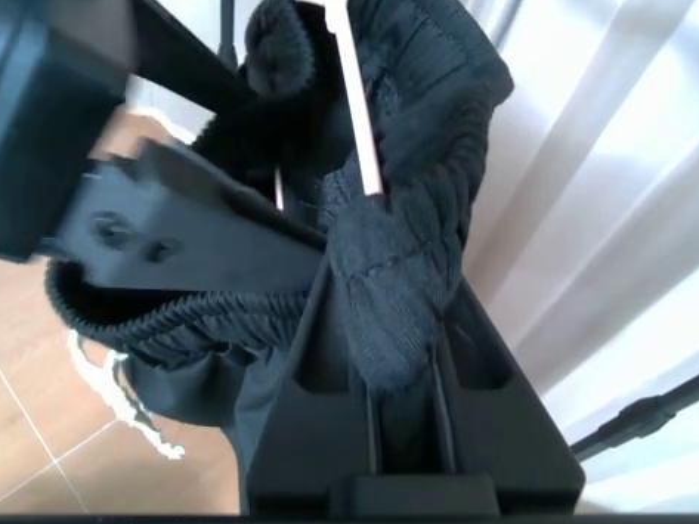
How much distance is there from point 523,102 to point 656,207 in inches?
9.17

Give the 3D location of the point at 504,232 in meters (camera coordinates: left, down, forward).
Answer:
(-0.275, -0.052, 0.846)

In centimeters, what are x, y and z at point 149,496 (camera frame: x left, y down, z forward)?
(44.3, 52.1, 103.5)

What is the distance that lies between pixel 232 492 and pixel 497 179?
2.903 ft

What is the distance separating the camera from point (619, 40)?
564 millimetres

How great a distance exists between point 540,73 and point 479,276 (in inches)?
16.65

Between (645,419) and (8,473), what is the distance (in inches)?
46.13

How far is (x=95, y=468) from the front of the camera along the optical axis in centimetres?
103.7

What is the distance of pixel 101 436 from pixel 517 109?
110.2 cm

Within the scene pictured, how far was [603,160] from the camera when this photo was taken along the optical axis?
2.145 ft

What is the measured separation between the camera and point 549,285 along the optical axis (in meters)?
0.847

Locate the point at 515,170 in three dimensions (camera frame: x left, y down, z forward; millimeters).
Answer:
(-264, -147, 758)

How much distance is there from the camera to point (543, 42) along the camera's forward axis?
621mm

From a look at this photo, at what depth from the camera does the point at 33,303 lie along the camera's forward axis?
1207 millimetres

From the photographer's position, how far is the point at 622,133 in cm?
61.9

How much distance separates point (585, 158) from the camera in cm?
67.0

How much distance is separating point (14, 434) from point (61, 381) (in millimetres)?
143

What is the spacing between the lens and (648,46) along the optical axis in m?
0.548
